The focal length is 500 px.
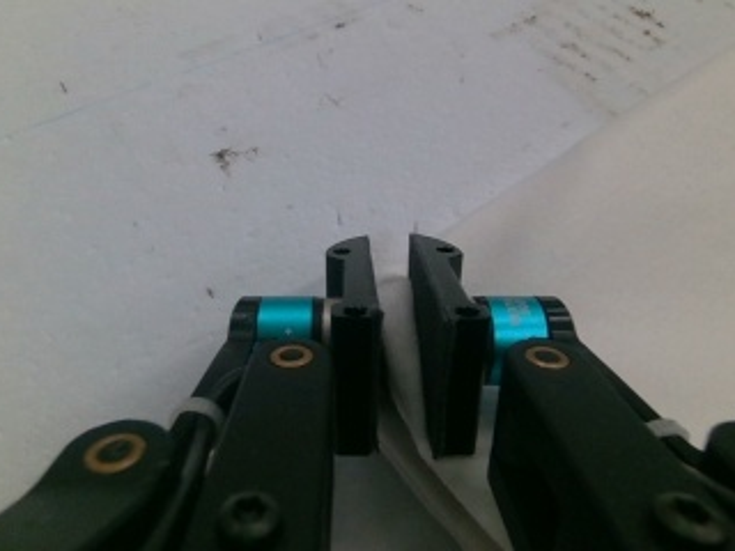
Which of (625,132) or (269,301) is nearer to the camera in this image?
(269,301)

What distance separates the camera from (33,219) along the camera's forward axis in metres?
0.123

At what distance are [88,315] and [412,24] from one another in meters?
0.151

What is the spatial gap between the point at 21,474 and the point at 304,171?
97 mm

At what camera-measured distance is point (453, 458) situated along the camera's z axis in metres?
0.087

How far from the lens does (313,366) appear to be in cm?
6.9

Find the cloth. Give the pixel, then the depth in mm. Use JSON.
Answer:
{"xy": [685, 230], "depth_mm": 145}

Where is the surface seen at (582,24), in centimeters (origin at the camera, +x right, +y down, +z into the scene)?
(8.4, -9.9, 19.9)

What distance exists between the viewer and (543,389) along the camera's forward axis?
0.217 feet

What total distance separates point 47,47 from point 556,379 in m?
0.183

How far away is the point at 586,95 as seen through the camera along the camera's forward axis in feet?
0.573

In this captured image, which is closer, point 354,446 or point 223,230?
point 354,446

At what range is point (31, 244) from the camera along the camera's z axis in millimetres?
119

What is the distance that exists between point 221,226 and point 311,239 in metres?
0.024

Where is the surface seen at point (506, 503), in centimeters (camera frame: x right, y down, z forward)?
(2.1, 3.4, 7.5)

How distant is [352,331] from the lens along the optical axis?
0.261 feet

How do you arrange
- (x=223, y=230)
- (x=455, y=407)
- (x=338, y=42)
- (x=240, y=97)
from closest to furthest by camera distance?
1. (x=455, y=407)
2. (x=223, y=230)
3. (x=240, y=97)
4. (x=338, y=42)

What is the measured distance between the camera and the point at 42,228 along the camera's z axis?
0.122 meters
